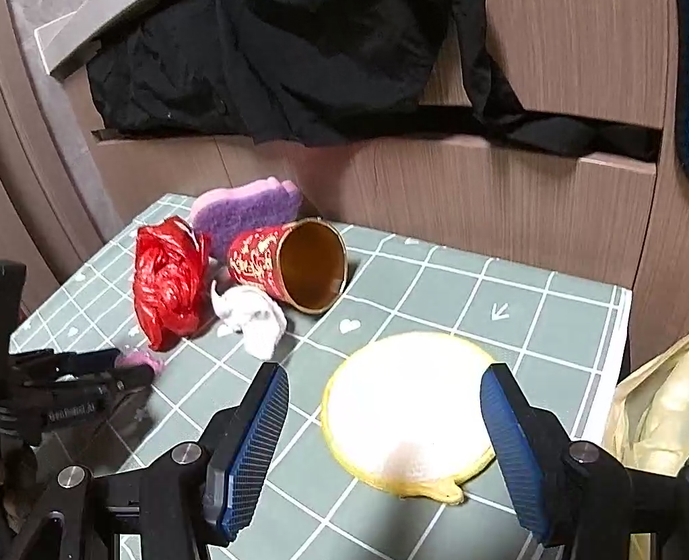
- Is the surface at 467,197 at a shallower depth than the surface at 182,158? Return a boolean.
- True
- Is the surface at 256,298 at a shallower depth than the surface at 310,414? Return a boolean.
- False
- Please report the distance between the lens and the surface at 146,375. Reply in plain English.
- Maybe 293 mm.
